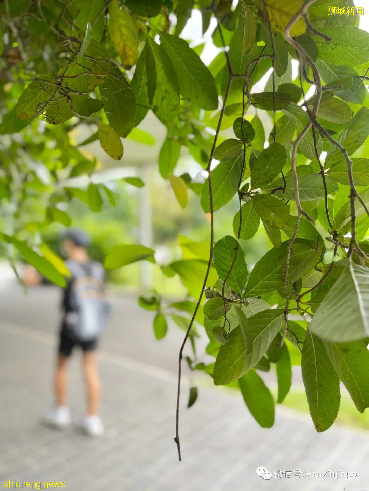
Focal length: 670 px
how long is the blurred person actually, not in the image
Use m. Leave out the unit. 1.45
